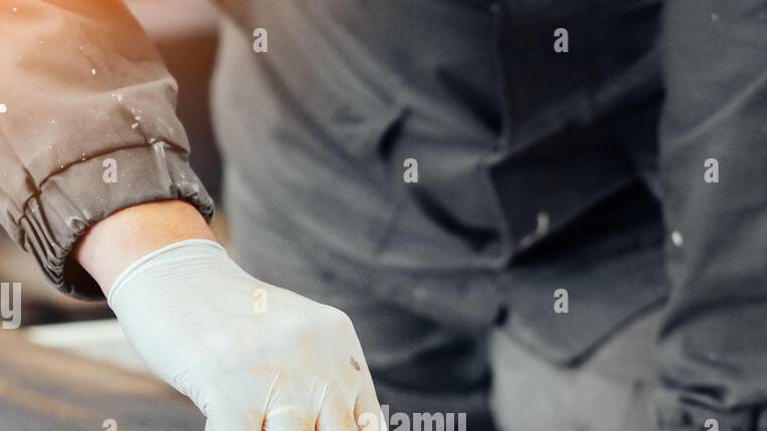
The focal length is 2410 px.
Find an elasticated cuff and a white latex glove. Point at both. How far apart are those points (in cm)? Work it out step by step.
Elasticated cuff: at (99, 202), depth ~ 113.1 cm
White latex glove: at (263, 376), depth ~ 107.1 cm
Difference in the image plane ~ 11.6 cm
Depth difference = 113.1 - 107.1 = 6.0 cm
Distance = sqrt(difference in the image plane**2 + depth difference**2) = sqrt(11.6**2 + 6.0**2) = 13.1 cm
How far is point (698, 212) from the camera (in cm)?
131.7
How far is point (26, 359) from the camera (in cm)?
158.8
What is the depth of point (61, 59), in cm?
114.8
